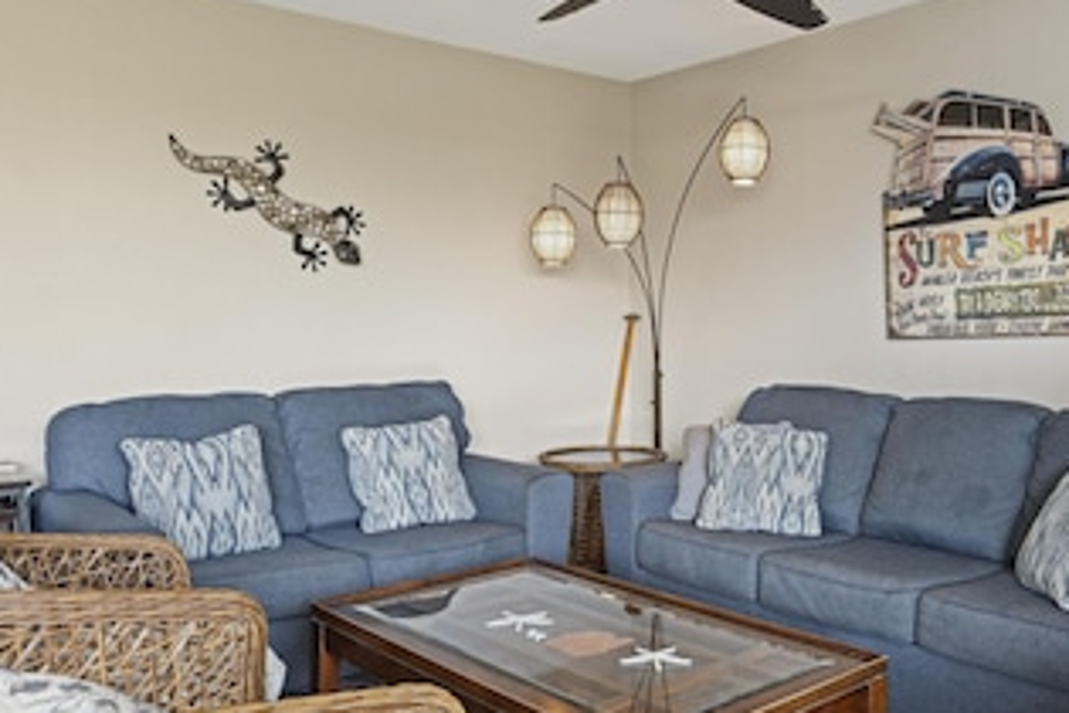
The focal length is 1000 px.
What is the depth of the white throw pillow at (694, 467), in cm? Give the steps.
Edge pixels: (700, 424), (684, 523)
Physical span ≈ 38.9 cm
Apparent span = √((700 - 684)² + (523 - 424)²) = 100 px
Distance from the camera = focal length · physical span / apparent span = 1000 · 38.9 / 100 = 389.0 cm
